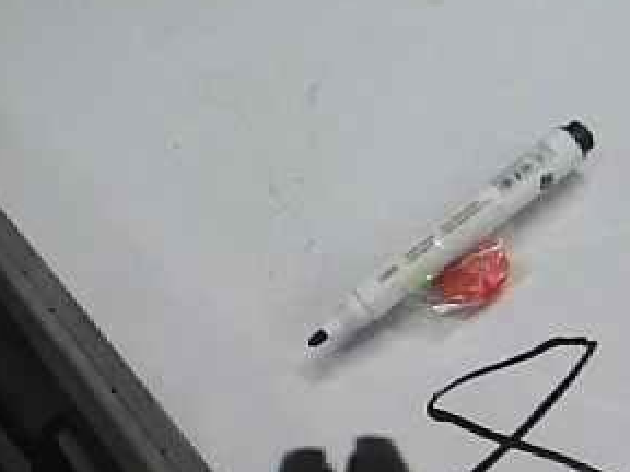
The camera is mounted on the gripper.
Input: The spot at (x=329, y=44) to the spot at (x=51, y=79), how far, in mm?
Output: 172 mm
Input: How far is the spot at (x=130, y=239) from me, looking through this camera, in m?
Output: 0.495 m
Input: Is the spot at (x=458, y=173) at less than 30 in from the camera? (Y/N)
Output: Y
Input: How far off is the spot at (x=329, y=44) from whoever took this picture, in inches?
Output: 20.2 in
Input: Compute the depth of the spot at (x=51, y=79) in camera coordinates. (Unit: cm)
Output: 59.6 cm
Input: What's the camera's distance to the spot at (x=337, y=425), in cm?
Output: 39.5 cm
